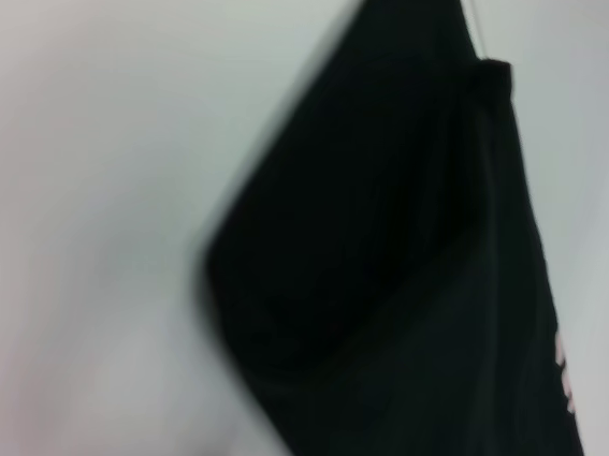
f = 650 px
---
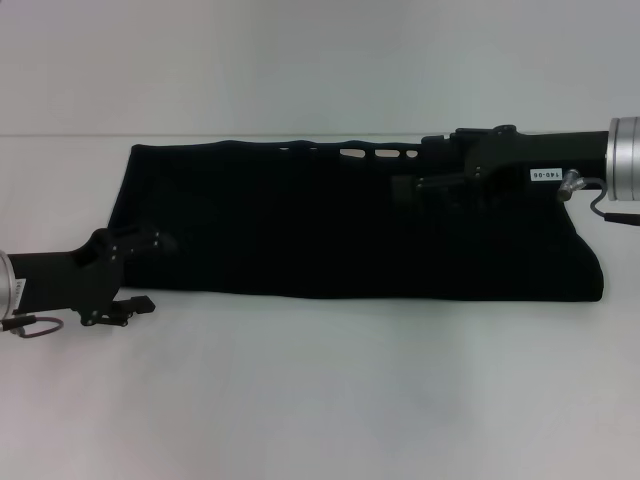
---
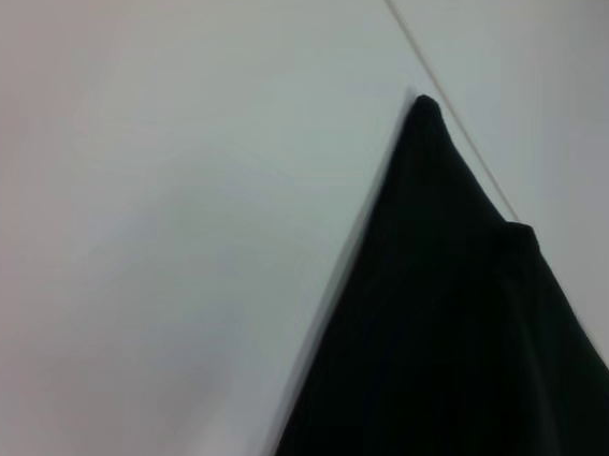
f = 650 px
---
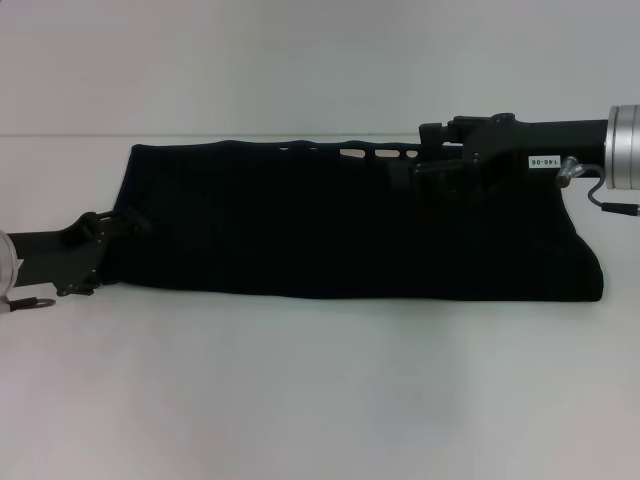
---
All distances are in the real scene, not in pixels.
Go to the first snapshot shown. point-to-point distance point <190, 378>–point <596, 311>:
62 cm
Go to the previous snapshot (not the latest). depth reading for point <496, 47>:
40 cm
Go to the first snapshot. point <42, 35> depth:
14 cm
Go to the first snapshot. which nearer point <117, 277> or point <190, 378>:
point <117, 277>
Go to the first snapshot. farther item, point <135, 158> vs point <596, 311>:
point <596, 311>
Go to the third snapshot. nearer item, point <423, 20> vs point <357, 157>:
point <357, 157>
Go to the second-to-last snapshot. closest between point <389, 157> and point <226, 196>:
point <226, 196>
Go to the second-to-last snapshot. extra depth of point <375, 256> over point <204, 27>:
4 cm
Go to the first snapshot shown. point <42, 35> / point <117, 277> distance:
6 cm
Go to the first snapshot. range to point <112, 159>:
15 cm
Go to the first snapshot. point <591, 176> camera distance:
63 cm
